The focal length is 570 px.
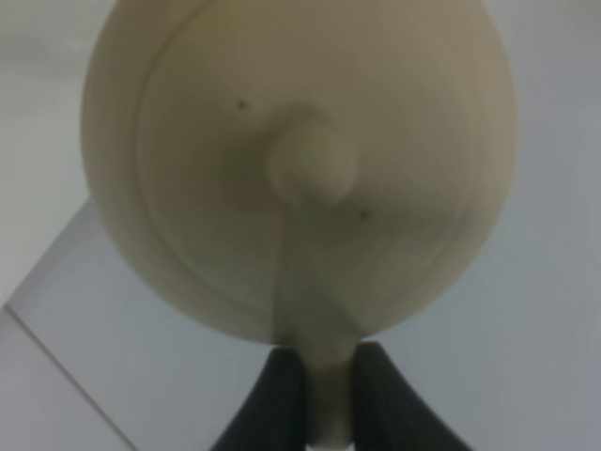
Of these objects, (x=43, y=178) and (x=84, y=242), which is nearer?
(x=43, y=178)

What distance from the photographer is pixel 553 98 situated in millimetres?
287

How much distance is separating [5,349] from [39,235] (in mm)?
137

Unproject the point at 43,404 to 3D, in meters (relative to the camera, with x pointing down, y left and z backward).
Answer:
(0.120, 0.175, -0.391)

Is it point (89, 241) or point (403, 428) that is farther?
point (89, 241)

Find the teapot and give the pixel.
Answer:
(300, 141)

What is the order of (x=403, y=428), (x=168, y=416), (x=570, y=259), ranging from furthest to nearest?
(x=168, y=416) > (x=570, y=259) > (x=403, y=428)

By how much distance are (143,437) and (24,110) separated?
22.8cm

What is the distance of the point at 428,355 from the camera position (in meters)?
0.36

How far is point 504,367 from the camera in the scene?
0.33 metres

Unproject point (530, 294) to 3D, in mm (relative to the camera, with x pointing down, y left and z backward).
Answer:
(38, -126, -320)

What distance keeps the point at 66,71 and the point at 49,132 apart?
36 millimetres

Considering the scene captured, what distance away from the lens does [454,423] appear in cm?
35.9

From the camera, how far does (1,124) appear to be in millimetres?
208

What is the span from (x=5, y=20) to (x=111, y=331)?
25.8 centimetres

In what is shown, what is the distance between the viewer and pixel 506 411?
34.1cm

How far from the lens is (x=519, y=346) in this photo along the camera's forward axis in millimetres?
327

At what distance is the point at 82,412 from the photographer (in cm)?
37.9
